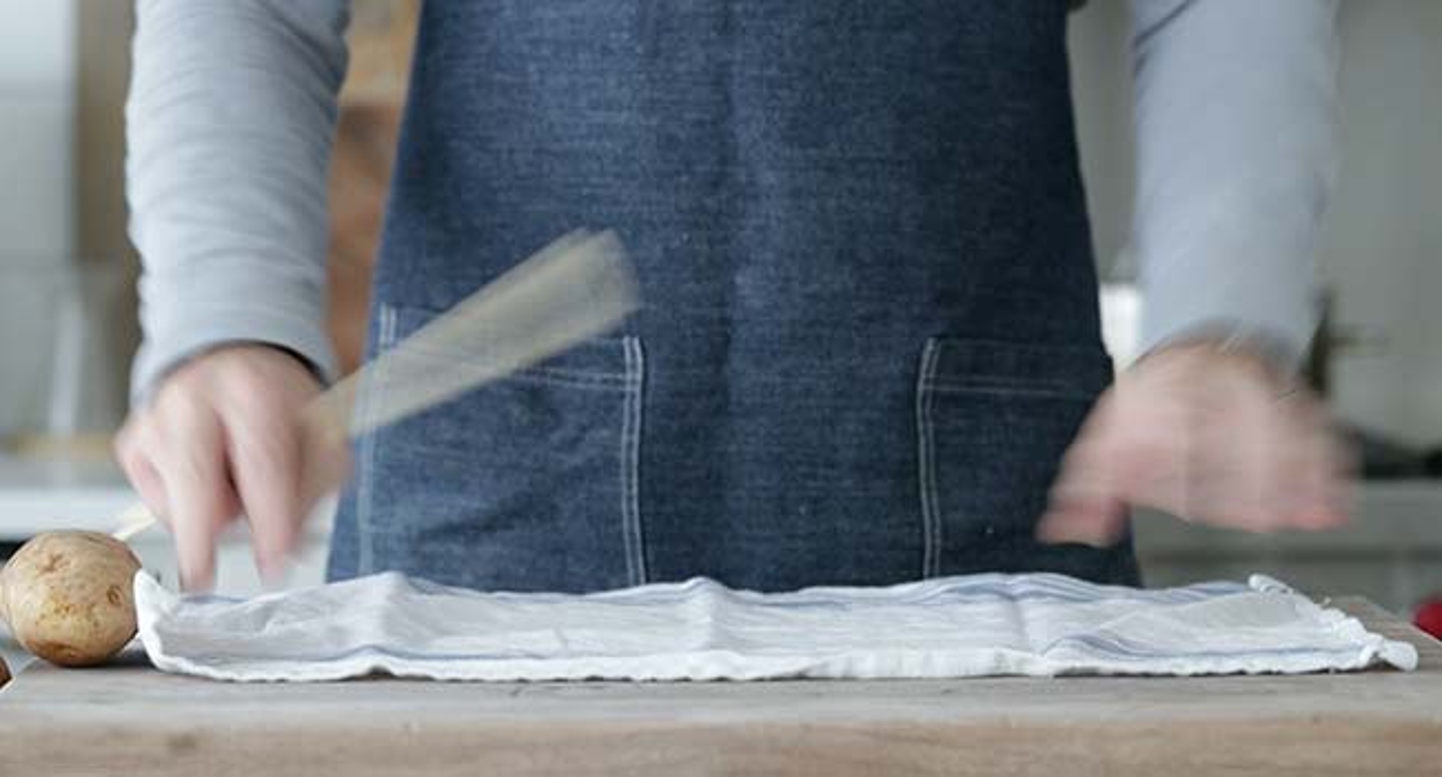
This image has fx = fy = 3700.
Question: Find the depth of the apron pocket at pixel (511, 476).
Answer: 219.9 centimeters

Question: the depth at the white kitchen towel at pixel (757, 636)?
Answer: 185.1 centimeters

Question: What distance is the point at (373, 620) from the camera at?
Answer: 185.4 centimeters

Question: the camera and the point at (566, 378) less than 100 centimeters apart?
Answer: No

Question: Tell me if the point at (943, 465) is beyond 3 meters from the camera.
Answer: No

